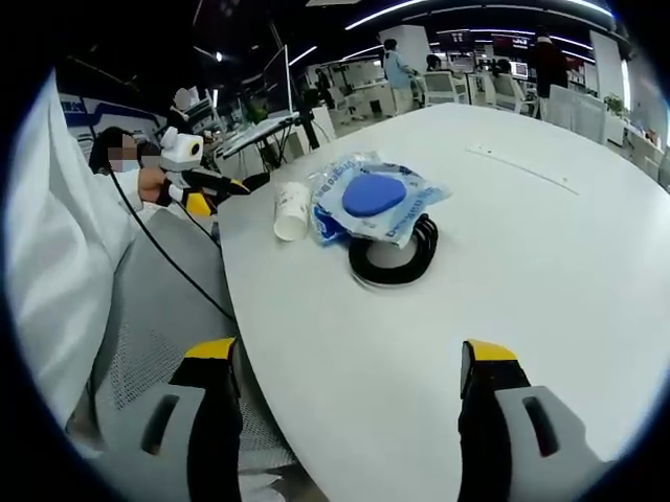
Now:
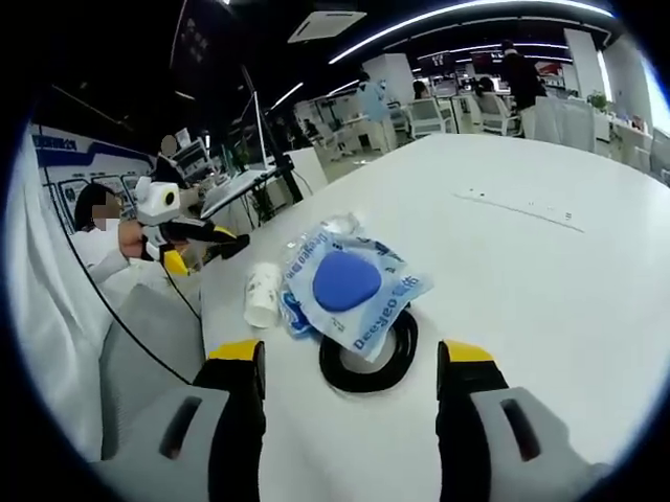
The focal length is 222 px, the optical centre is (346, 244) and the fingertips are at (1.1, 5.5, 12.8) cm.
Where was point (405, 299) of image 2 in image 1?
[428, 200]
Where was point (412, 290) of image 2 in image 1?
[434, 194]
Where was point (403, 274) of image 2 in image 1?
[425, 186]
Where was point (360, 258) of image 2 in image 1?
[387, 177]
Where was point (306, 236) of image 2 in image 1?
[334, 164]
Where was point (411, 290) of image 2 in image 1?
[433, 194]
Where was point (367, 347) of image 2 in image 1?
[398, 234]
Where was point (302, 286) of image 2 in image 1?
[331, 201]
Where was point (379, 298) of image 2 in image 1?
[406, 203]
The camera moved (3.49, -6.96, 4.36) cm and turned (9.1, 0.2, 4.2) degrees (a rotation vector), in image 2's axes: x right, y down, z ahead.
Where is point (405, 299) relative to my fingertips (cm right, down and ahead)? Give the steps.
Same point in image 1: (428, 200)
Lens distortion: too large to triangulate
Depth by eye ≈ 19.6 cm
Right of the camera ≈ 5.5 cm
Down from the camera ≈ 5.1 cm
Offset = (right, down, depth) - fingertips = (5.5, 5.1, 19.6) - (1.1, 5.5, 12.8) = (4.4, -0.4, 6.8) cm
Would closing now pinch that exact spot? no
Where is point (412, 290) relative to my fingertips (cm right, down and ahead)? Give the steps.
Same point in image 1: (434, 194)
Lens distortion: too large to triangulate
Depth by eye ≈ 19.9 cm
Right of the camera ≈ 6.3 cm
Down from the camera ≈ 4.3 cm
Offset = (right, down, depth) - fingertips = (6.3, 4.3, 19.9) - (1.1, 5.5, 12.8) = (5.2, -1.2, 7.1) cm
Would closing now pinch that exact spot? no
